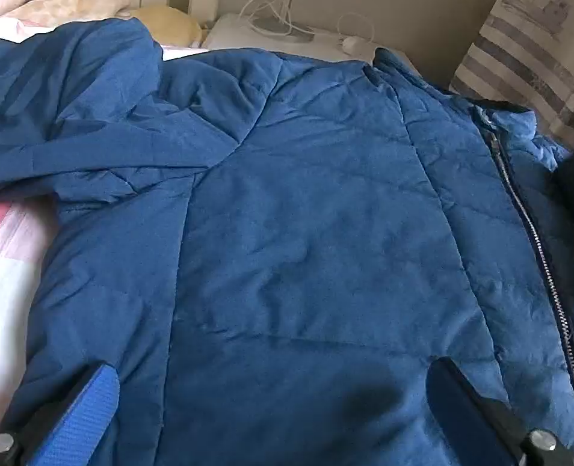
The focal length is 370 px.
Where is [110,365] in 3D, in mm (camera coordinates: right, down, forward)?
(-53, 39, 96)

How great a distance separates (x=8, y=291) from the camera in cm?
11.5

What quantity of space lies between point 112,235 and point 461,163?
8.25 inches

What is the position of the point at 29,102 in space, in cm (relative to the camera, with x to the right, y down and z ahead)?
(-12.2, -6.6, 13.9)

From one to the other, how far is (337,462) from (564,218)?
0.248 metres

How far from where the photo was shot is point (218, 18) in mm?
822

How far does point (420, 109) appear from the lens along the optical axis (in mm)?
258

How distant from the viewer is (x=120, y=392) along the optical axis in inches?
3.90

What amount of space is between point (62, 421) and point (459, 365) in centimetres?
13.5

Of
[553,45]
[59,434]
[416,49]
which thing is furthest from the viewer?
[416,49]

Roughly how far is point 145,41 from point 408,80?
0.724 ft

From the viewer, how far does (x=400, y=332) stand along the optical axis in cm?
13.0

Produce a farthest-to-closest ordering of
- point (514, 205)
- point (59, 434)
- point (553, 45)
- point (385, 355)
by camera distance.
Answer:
1. point (553, 45)
2. point (514, 205)
3. point (385, 355)
4. point (59, 434)

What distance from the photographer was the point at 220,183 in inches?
6.28

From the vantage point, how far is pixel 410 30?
87.1 cm

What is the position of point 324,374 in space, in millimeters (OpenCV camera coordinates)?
(12, 46, 114)

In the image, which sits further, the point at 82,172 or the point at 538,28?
the point at 538,28

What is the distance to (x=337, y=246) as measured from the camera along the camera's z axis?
0.494 ft

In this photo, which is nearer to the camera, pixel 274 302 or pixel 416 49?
pixel 274 302

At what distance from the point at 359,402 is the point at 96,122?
0.488 ft

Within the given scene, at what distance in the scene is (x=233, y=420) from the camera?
100 millimetres

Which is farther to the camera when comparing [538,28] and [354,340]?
[538,28]

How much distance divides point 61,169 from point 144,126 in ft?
0.134
